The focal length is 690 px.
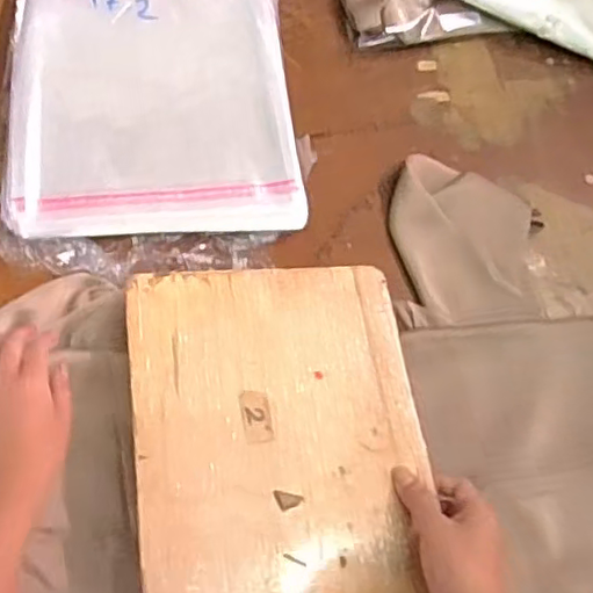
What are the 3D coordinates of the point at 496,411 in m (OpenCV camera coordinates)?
(0.180, 0.104, 0.720)

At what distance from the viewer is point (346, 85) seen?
853 millimetres

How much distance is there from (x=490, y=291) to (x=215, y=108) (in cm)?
34.9

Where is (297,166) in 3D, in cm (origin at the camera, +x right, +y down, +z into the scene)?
(-0.3, -14.4, 75.4)

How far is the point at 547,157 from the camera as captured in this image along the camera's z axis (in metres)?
0.850

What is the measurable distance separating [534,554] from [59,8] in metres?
0.756

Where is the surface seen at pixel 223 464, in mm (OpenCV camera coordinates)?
(-65, 138, 589)

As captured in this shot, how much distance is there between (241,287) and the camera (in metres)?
0.643

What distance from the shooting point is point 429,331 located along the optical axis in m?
0.740

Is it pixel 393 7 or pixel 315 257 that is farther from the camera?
pixel 393 7

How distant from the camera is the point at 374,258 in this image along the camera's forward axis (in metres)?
0.763

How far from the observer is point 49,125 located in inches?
27.34

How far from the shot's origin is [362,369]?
650 millimetres

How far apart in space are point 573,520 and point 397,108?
18.50 inches

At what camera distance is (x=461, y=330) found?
0.743 meters

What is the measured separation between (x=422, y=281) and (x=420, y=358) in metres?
0.083

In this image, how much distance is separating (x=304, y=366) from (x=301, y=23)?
47.3cm

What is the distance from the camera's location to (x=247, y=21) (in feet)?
2.642

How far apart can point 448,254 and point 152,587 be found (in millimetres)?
440

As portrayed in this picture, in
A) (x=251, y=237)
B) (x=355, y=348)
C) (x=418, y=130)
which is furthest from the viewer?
(x=418, y=130)

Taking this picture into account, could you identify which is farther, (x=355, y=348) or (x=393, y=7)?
(x=393, y=7)

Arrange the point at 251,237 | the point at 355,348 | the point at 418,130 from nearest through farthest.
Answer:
the point at 355,348 < the point at 251,237 < the point at 418,130

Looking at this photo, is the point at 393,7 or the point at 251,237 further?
the point at 393,7
